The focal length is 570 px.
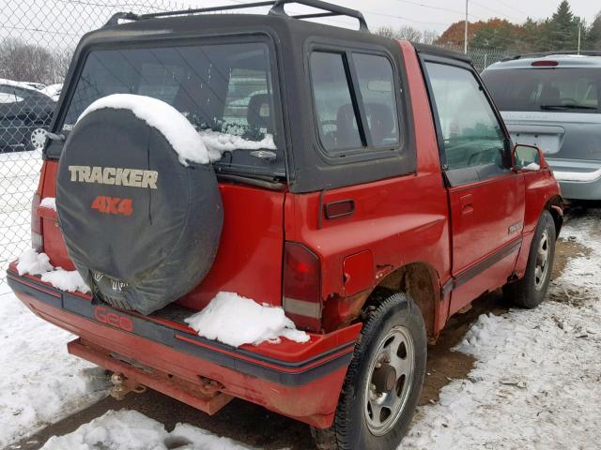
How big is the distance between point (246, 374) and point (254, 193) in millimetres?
690

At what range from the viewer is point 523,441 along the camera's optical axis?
2883mm

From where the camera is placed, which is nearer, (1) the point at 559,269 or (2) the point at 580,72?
(1) the point at 559,269

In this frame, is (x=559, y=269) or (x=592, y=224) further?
(x=592, y=224)

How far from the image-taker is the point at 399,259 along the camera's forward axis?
2.55 m

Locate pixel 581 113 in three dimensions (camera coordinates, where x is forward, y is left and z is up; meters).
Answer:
(6.74, -3.35, 1.32)

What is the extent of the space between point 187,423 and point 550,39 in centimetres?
7196

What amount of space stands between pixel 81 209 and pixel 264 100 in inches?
34.4

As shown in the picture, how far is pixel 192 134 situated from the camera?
2229mm

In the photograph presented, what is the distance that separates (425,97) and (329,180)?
1068 mm

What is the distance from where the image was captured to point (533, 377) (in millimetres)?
3533

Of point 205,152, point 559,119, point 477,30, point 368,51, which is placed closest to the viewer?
point 205,152

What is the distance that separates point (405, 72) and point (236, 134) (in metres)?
1.05

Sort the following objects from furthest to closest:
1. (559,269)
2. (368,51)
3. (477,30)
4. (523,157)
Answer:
1. (477,30)
2. (559,269)
3. (523,157)
4. (368,51)

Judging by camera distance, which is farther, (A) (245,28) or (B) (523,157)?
(B) (523,157)

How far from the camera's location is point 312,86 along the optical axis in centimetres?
227

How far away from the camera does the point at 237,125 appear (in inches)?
93.4

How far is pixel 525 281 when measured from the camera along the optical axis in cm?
453

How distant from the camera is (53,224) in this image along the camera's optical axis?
284 centimetres

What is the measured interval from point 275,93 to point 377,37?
0.83 metres

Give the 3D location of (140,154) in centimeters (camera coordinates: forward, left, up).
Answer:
(215, 61, 27)

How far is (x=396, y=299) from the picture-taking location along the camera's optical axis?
258 centimetres

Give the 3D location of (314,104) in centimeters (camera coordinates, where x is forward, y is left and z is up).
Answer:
(226, -5, 48)
